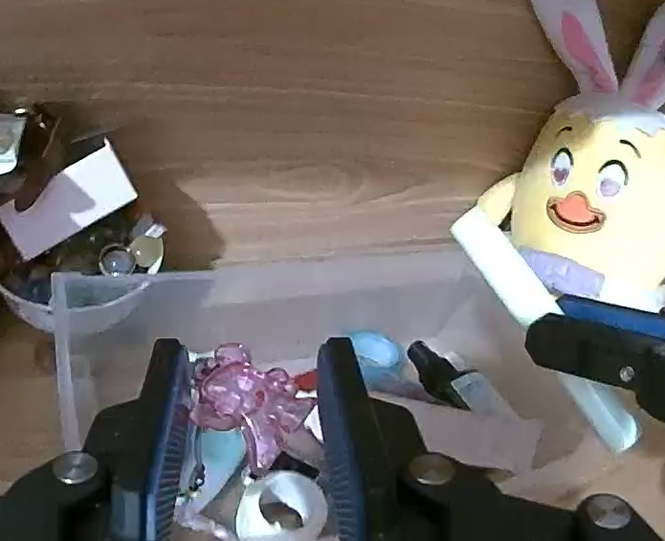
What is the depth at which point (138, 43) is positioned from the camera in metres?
0.317

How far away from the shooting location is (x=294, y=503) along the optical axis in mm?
256

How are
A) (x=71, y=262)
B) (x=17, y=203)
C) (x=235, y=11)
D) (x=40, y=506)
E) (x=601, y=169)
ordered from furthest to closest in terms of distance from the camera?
(x=601, y=169)
(x=235, y=11)
(x=71, y=262)
(x=17, y=203)
(x=40, y=506)

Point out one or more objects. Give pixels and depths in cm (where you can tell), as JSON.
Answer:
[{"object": "pink clip", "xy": [247, 399]}, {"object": "tube", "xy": [505, 266]}, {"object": "tape roll", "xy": [280, 509], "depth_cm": 25.8}, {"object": "clear plastic box", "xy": [256, 281]}]

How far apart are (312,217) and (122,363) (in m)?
0.192

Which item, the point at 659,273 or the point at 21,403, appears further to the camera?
the point at 659,273

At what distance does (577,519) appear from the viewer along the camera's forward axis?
7.4cm

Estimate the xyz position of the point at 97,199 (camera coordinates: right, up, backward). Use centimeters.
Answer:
(-12.3, 3.6, -29.0)

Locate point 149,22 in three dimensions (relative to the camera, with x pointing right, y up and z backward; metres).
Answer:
(-0.105, 0.145, -0.311)

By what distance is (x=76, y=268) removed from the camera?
0.984 ft

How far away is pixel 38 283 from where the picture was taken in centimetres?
28.7

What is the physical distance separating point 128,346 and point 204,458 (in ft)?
0.258

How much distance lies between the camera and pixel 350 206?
17.99 inches

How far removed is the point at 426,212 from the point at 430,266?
5.34 inches

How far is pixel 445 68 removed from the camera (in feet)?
1.346

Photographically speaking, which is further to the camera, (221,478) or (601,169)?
(601,169)

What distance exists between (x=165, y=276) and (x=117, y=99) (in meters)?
0.124

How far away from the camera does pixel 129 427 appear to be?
88mm
